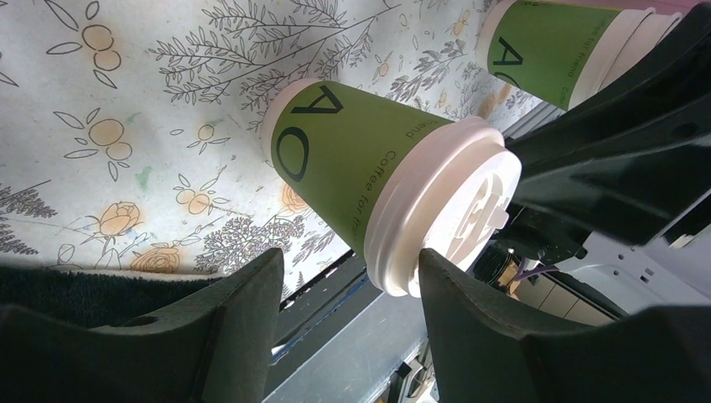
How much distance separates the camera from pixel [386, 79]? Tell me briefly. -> Estimated at 10.2 inches.
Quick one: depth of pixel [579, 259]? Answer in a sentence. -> The camera is 15.0 inches from pixel [579, 259].
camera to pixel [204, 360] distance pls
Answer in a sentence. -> That's 2.8 inches.
